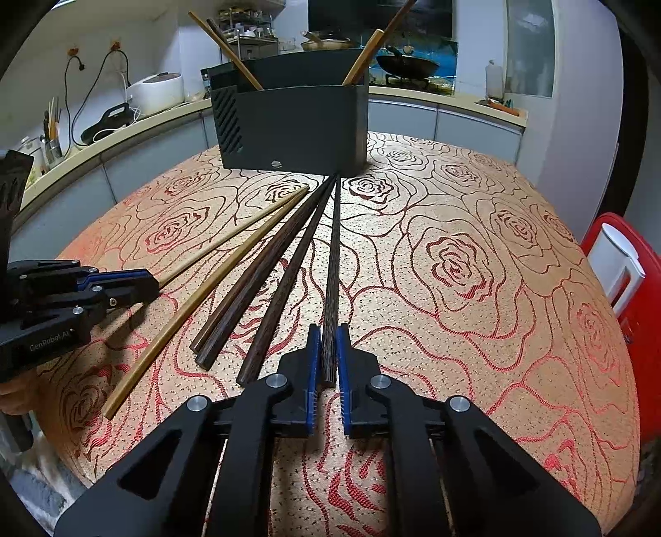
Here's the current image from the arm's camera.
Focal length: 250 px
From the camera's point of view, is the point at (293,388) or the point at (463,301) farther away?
The point at (463,301)

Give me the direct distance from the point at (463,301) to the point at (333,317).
Approximately 8.6 cm

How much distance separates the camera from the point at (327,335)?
Approximately 13.2 cm

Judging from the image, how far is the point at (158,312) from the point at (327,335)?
Approximately 11.6 cm

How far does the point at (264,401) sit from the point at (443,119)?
Approximately 113.5 cm

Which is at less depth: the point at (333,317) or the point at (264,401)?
The point at (264,401)

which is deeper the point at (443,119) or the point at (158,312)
The point at (443,119)

